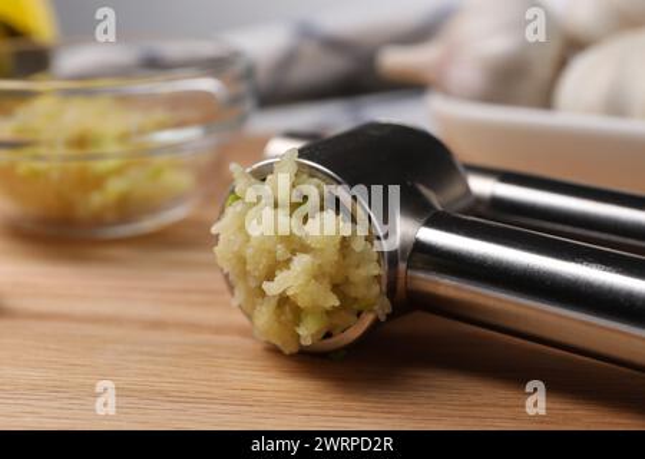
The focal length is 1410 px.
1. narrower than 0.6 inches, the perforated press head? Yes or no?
no
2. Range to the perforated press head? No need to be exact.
about 10 inches
